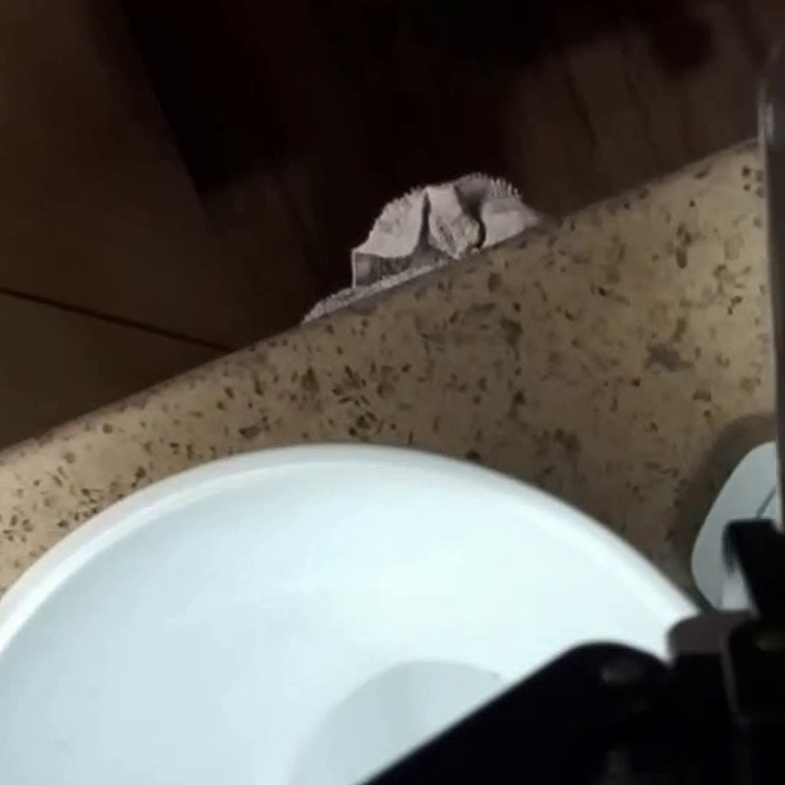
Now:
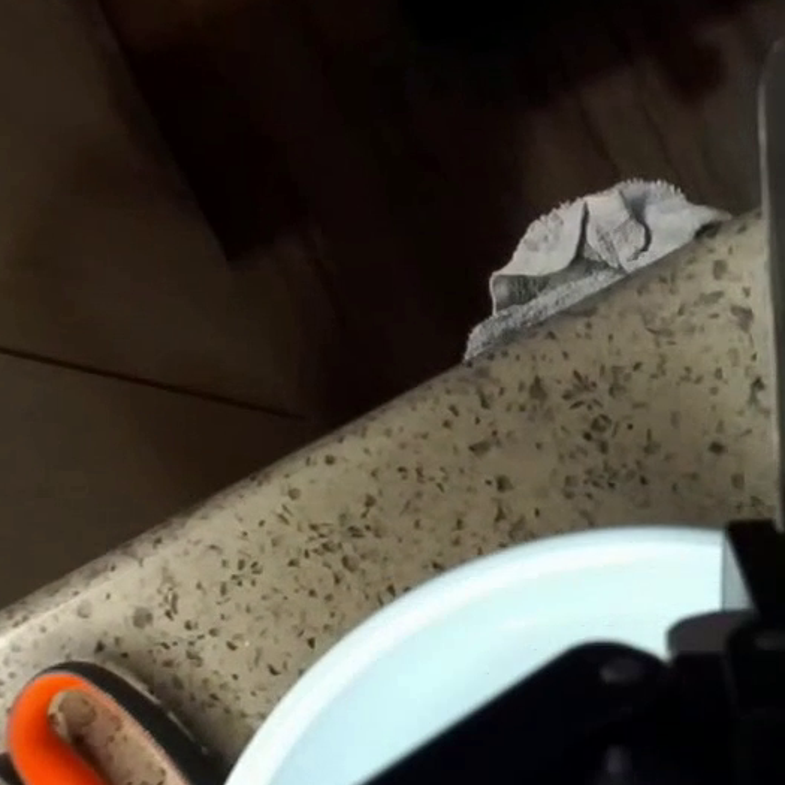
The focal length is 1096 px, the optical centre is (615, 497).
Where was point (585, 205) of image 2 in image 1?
[426, 195]
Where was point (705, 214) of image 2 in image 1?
[530, 218]
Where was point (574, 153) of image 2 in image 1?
[556, 117]
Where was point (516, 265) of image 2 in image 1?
[371, 244]
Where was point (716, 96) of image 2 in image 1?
[701, 72]
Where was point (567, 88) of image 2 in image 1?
[555, 51]
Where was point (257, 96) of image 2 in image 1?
[246, 28]
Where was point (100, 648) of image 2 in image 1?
out of view
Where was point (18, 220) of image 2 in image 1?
out of view
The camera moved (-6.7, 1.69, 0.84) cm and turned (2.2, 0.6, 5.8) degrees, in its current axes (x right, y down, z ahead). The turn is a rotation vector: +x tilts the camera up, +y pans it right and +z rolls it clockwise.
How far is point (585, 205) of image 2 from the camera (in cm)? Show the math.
Match in image 1: (426, 195)
Lens distortion: small
Without the rotation = (426, 195) rotated by (-2.2, -0.6, -5.8) degrees = (389, 260)
Parallax in x = 389 - 585 = -196 px
Pixels from centre = 389 - 615 = -226 px
Depth = (focal length × move right - pixels from centre × move ahead) / parallax = (1096 × (-6.7) - (-226) × 0.84) / (-196) = (-7343.2 - (-189.84)) / (-196) = -7153.36 / (-196) = 36.5 cm
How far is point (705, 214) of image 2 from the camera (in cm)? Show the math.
Match in image 1: (530, 218)
Lens distortion: small
Without the rotation = (530, 218) rotated by (-2.2, -0.6, -5.8) degrees = (494, 273)
Parallax in x = 494 - 705 = -211 px
Pixels from centre = 494 - 615 = -121 px
Depth = (focal length × move right - pixels from centre × move ahead) / parallax = (1096 × (-6.7) - (-121) × 0.84) / (-211) = (-7343.2 - (-101.64)) / (-211) = -7241.56 / (-211) = 34.3 cm
